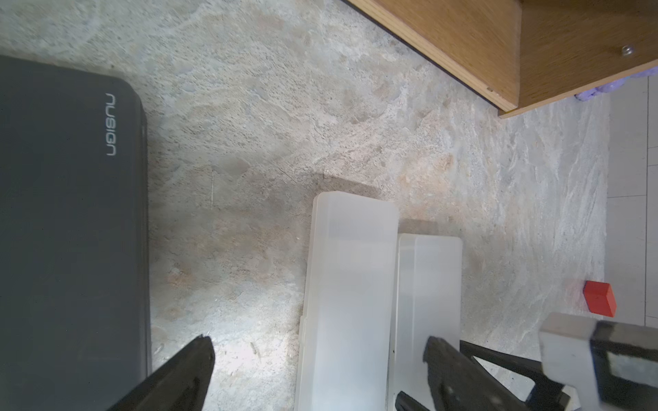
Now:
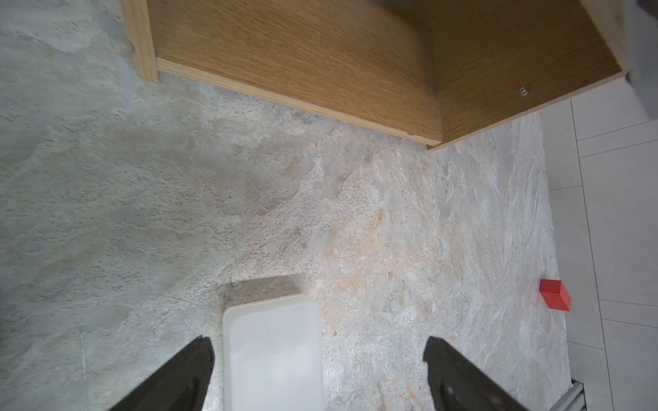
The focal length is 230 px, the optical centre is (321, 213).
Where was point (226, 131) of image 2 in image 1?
[335, 38]
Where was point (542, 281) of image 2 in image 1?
[587, 281]
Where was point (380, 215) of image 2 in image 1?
[449, 160]
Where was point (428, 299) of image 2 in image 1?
[480, 255]
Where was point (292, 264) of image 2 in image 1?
[372, 177]
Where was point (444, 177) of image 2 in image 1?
[510, 145]
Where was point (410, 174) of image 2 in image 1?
[479, 131]
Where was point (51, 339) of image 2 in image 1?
[192, 168]
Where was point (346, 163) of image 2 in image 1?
[426, 102]
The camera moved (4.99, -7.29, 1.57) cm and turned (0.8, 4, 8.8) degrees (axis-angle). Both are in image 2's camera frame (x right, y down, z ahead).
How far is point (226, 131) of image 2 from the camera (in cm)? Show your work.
Same point in image 1: (335, 38)
Lens distortion: small, but non-square pixels can throw off triangulation
Estimated depth ≈ 17.5 cm
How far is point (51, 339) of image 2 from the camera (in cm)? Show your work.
Same point in image 1: (192, 168)
Lens distortion: small, but non-square pixels can throw off triangulation
Estimated depth ≈ 12.0 cm
